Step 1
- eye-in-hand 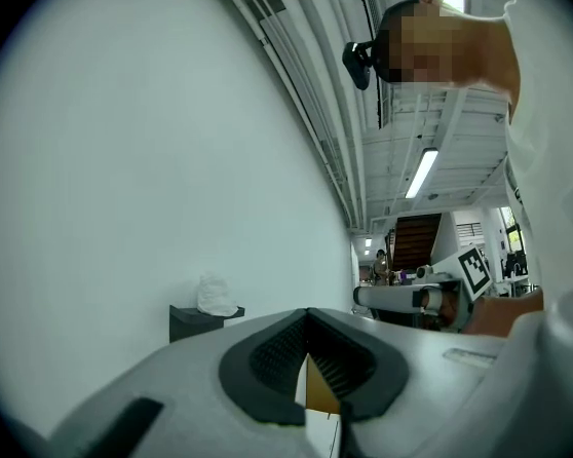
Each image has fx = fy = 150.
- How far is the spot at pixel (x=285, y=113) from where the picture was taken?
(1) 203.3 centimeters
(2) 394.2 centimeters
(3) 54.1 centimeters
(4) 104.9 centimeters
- 4
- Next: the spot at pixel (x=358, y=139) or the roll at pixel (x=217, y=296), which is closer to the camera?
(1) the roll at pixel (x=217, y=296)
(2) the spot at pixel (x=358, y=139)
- 1
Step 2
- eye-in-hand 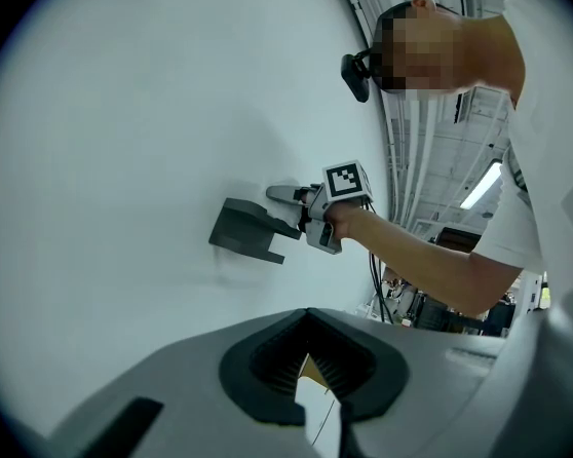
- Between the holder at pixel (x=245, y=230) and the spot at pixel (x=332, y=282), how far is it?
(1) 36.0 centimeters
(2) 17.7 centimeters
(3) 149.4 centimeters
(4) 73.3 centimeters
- 4
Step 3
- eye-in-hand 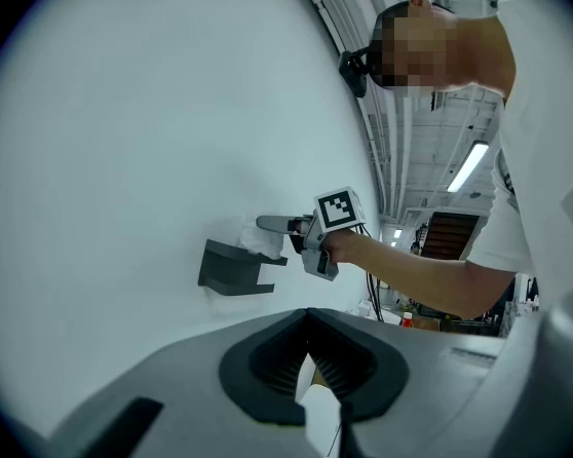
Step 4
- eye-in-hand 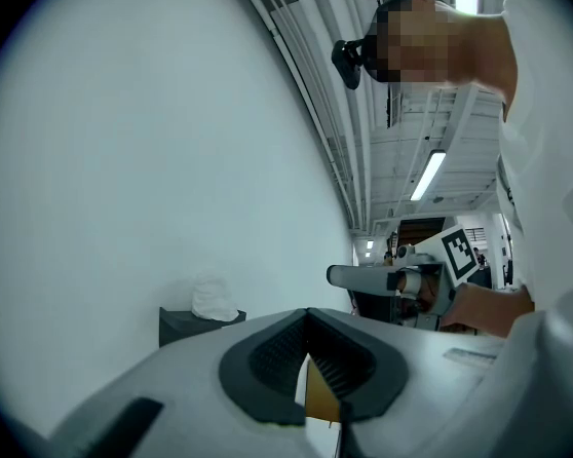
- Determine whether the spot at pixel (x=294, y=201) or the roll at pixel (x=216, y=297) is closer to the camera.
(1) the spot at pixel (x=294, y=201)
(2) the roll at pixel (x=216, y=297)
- 2
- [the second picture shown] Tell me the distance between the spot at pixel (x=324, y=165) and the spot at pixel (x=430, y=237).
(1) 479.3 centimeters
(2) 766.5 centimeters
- 1
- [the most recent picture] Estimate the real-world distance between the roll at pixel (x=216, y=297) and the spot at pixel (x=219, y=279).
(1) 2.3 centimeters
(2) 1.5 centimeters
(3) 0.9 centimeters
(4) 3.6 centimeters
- 4
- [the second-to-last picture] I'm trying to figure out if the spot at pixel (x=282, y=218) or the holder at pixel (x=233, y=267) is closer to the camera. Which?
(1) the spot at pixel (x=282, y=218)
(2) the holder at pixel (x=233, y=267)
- 1
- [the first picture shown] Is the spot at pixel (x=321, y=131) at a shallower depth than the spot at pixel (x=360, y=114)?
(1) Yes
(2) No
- 2
